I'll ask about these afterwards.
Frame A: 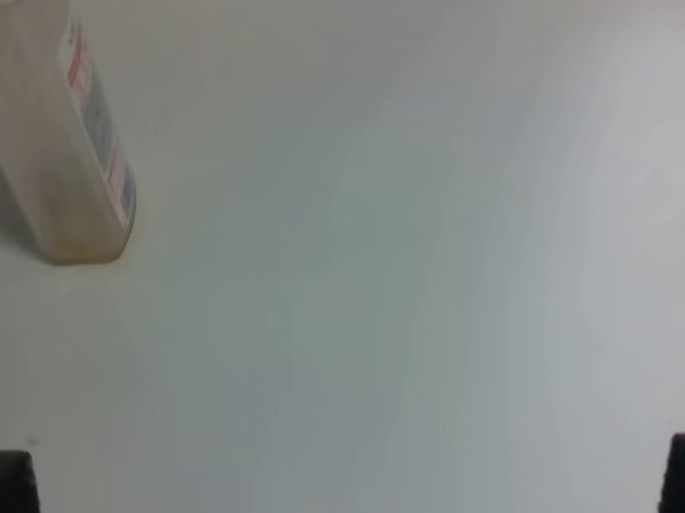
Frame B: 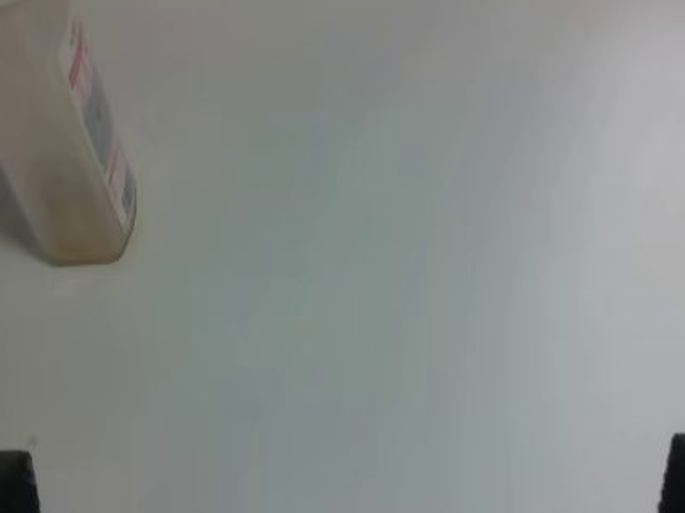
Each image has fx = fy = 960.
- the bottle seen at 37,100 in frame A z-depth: 34 cm
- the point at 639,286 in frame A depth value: 39 cm
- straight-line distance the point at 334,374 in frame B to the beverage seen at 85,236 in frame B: 12 cm
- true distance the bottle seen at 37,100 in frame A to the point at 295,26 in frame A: 20 cm
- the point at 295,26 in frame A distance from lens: 51 cm
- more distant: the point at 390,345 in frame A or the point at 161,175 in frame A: the point at 161,175 in frame A
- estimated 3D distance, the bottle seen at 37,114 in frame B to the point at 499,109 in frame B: 22 cm
